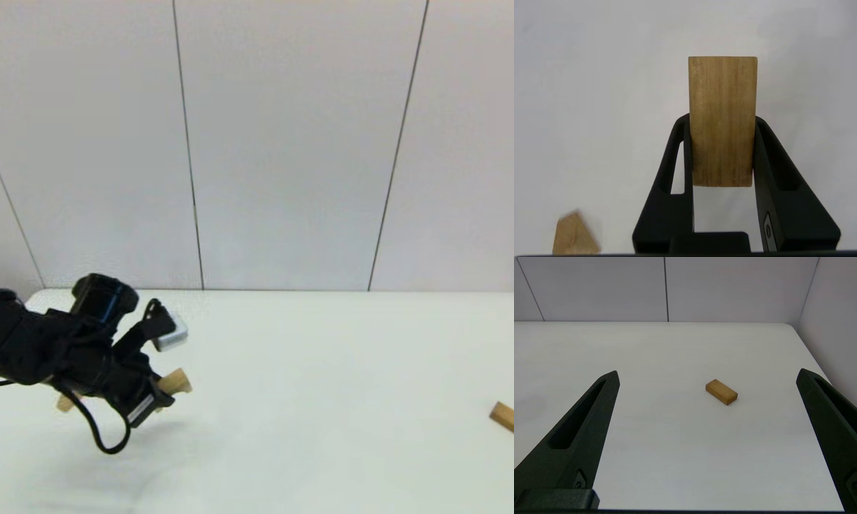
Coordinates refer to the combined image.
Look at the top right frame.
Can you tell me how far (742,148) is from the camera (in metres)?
0.105

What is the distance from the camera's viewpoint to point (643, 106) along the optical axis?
0.687ft

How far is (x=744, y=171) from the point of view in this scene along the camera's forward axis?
0.352ft

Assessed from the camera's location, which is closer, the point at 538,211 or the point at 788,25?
the point at 788,25

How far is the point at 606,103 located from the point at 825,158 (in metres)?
0.199

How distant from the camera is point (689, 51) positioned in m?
0.196

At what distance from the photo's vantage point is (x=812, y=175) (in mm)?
190

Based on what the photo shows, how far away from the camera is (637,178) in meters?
0.219

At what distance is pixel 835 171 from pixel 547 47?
0.278 m

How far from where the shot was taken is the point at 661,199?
0.076 meters

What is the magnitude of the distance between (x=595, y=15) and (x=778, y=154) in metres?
0.196

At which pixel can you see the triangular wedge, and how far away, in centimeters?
(574,235), 22.2 centimeters

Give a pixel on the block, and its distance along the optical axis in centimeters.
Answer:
[722,88], 10.0 centimeters

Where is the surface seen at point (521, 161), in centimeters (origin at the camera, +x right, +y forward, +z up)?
(-16.0, 23.8, -3.3)

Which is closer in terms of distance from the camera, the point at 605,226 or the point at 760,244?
the point at 760,244

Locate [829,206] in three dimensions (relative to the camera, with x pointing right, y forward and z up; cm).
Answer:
(12.7, 19.0, -6.9)

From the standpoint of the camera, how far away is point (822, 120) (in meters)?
0.183

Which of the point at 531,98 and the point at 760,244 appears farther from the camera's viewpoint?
the point at 531,98

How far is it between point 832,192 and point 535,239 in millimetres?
293
